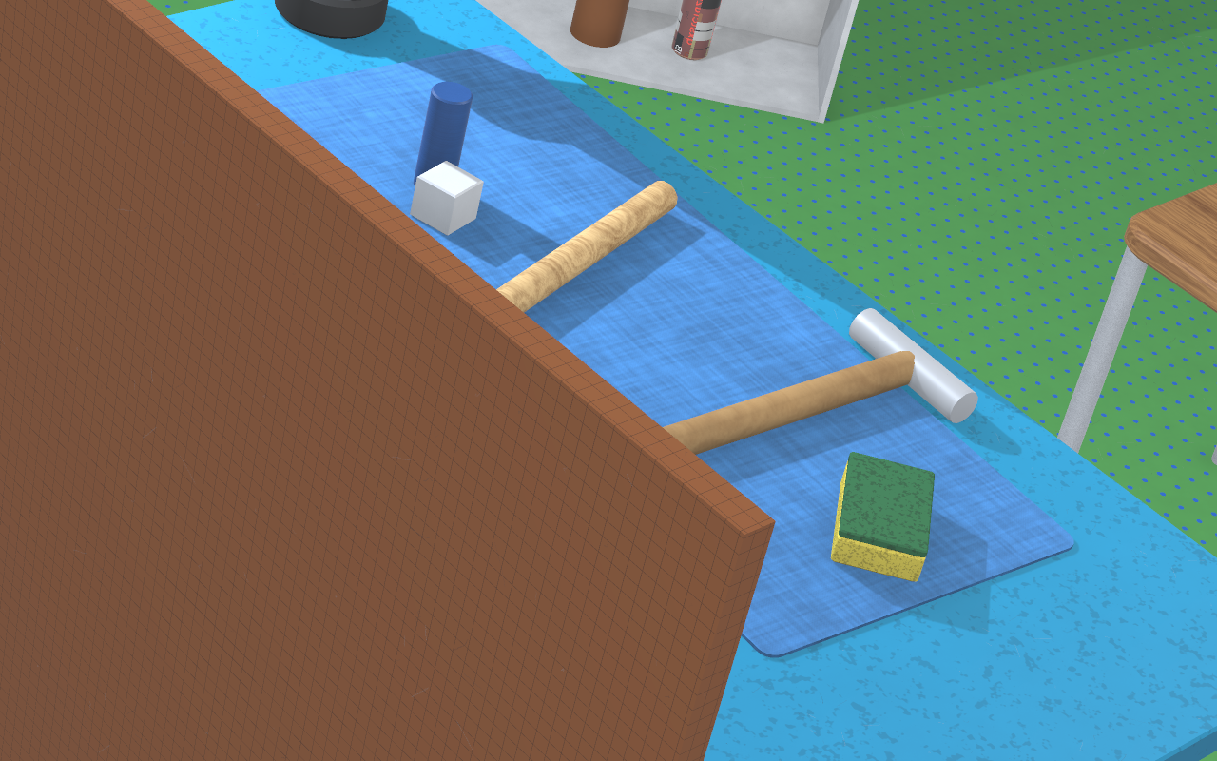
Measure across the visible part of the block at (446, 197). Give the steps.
True size ≈ 5.2 cm
Edges: (417, 181), (477, 214)
Size in the image = sqrt((477 - 417)^2 + (214 - 181)^2) = 68 px
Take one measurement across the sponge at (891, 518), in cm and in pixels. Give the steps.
True size ≈ 6.2 cm
Edges: (838, 505), (929, 528)
Size in the image = sqrt((929 - 838)^2 + (528 - 505)^2) = 94 px
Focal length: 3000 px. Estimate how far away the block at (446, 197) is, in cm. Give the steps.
Distance from the camera = focal length * true size / size in the image = 3000 * 5.2 / 68 = 229.4 cm
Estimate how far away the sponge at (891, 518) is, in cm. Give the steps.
Distance from the camera = focal length * true size / size in the image = 3000 * 6.2 / 94 = 197.9 cm
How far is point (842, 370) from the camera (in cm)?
212.4
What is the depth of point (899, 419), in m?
2.128
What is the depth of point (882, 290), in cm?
387.1
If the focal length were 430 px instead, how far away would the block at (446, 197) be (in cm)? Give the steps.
Distance from the camera = focal length * true size / size in the image = 430 * 5.2 / 68 = 32.9 cm
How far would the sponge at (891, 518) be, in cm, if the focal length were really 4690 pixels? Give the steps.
Distance from the camera = focal length * true size / size in the image = 4690 * 6.2 / 94 = 309.3 cm
